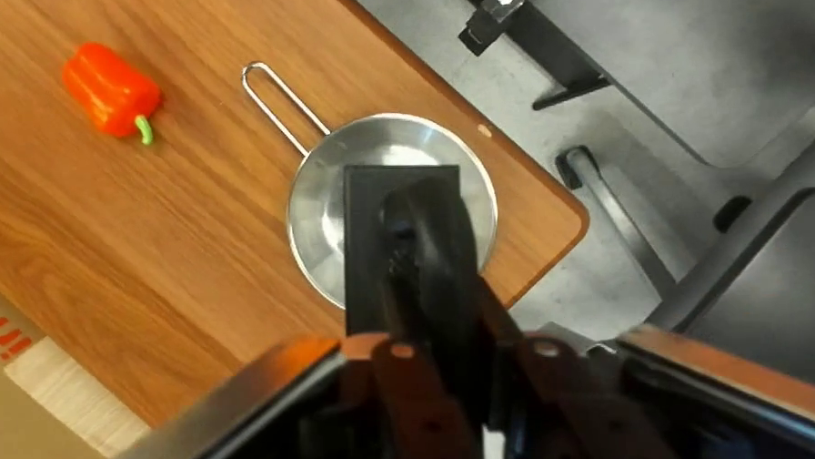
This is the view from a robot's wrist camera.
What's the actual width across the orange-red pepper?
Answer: 0.045 metres
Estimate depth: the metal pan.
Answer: 0.440 metres
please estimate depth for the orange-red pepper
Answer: 0.437 metres
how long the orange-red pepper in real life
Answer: 0.064 metres
